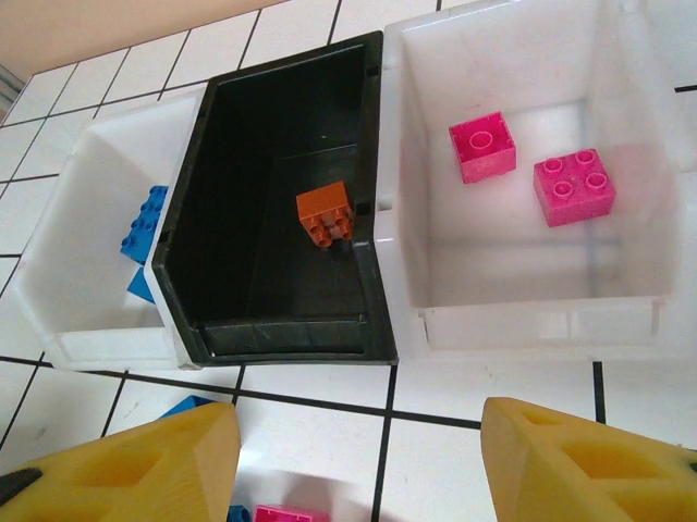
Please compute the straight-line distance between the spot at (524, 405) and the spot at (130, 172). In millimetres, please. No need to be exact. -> 354 mm
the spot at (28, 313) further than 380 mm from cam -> No
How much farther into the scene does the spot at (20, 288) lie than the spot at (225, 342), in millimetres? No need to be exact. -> 37 mm
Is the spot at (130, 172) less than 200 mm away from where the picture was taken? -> No
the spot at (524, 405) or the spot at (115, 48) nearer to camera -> The spot at (524, 405)
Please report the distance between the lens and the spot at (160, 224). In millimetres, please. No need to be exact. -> 240 mm
